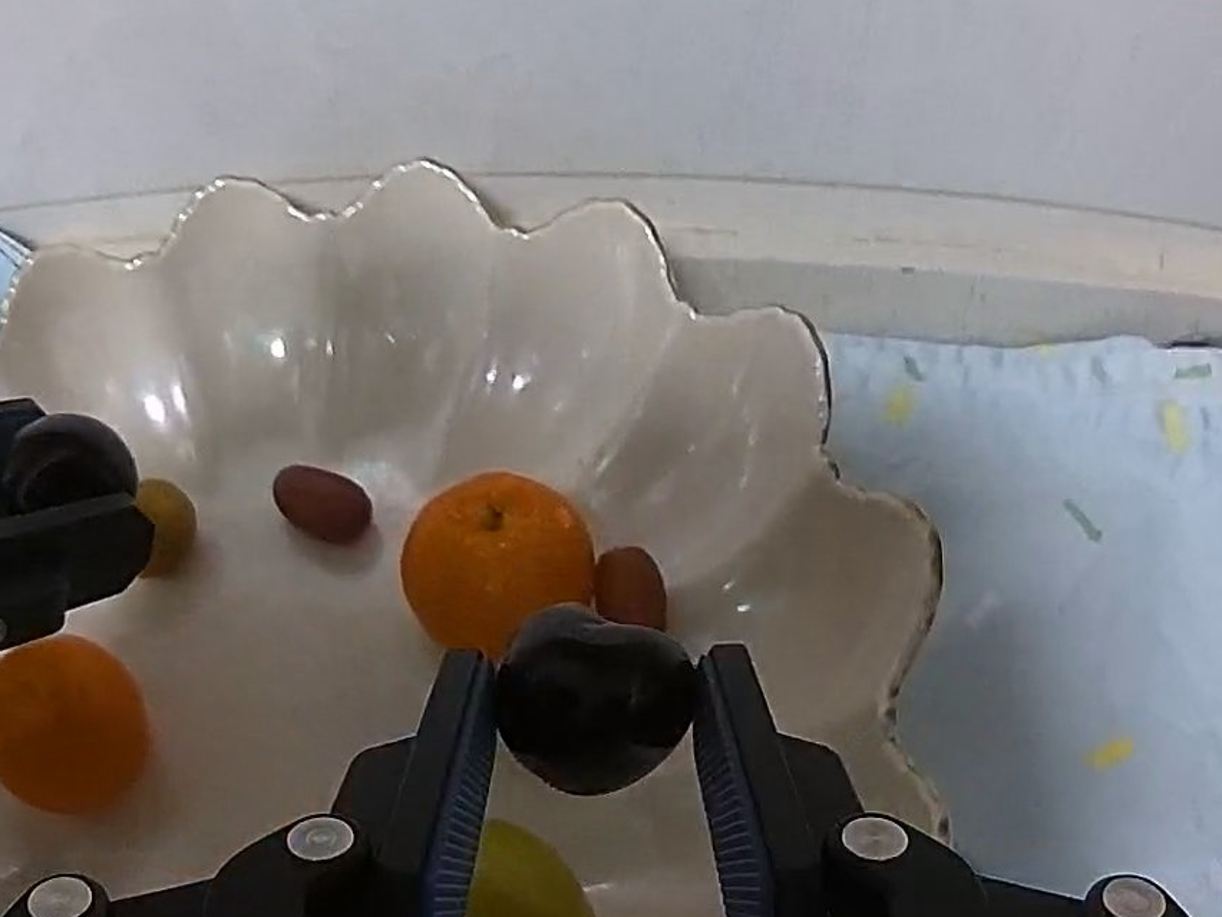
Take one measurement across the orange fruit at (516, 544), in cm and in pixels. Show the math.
Actual size ≈ 4.6 cm
Opposite edges: (412, 608), (575, 510)
Apparent size = √((575 - 412)² + (608 - 510)²) = 190 px
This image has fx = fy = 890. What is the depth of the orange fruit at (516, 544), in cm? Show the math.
Distance = focal length · actual size / apparent size = 890 · 4.6 / 190 = 21.5 cm
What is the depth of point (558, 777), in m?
0.12
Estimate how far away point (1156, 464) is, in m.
0.24
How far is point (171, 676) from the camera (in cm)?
21.2
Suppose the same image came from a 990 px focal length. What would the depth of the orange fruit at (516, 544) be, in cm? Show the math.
Distance = focal length · actual size / apparent size = 990 · 4.6 / 190 = 24.0 cm
